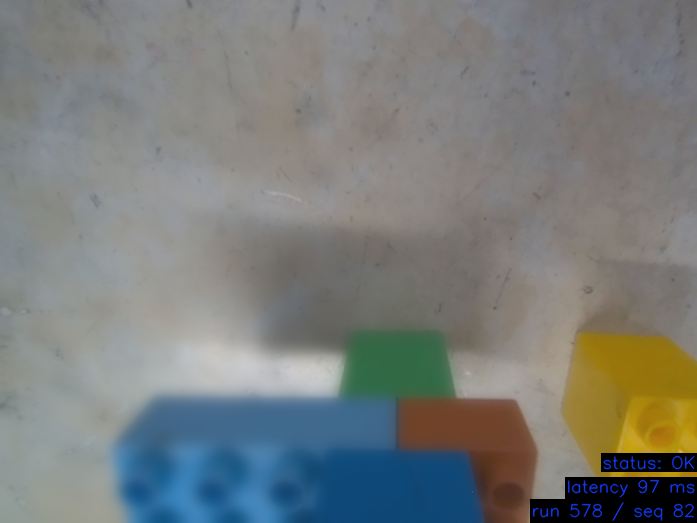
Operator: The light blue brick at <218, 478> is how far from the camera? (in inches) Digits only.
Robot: 3.8
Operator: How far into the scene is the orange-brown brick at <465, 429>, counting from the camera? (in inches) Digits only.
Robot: 4.0
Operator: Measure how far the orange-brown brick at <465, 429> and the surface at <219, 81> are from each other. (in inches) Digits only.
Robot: 4.4
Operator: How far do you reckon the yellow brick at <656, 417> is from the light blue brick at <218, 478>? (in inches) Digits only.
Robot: 4.3
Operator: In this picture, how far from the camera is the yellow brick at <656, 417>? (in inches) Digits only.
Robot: 4.1
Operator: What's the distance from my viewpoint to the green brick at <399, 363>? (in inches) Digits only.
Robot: 5.2
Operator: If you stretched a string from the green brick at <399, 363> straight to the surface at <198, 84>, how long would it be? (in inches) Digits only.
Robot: 3.8
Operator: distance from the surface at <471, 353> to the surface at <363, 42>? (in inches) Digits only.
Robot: 3.8
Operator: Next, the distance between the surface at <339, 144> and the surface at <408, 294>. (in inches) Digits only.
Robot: 1.9
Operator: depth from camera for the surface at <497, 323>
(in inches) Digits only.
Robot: 5.6
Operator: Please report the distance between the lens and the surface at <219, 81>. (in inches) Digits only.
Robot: 5.2
